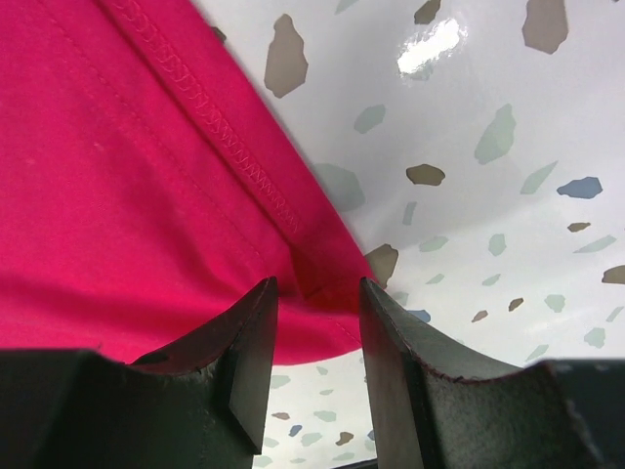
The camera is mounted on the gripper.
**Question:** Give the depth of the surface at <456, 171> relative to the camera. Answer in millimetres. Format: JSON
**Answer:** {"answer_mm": 135}

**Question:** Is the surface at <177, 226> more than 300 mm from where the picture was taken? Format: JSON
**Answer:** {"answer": false}

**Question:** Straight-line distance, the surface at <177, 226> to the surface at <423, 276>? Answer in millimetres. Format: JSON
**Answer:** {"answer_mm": 103}

